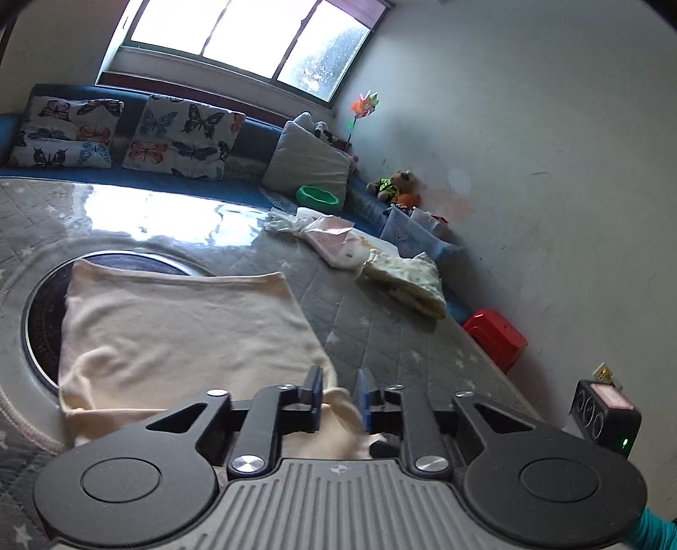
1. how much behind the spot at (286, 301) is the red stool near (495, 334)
92.1 centimeters
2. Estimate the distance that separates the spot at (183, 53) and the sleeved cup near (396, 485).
The camera can't see the sleeved cup from here.
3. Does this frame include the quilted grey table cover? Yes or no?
yes
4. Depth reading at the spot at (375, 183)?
215.5 centimeters
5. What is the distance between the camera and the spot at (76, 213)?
34.0 centimeters
